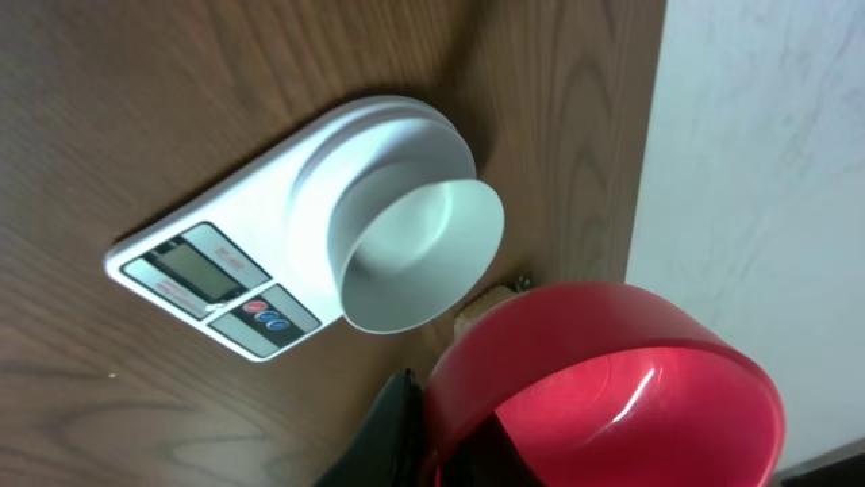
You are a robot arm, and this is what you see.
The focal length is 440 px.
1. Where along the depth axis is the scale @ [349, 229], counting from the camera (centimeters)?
23.7 centimeters
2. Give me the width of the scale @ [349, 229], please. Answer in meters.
0.119 meters
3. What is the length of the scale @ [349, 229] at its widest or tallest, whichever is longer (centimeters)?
21.8 centimeters
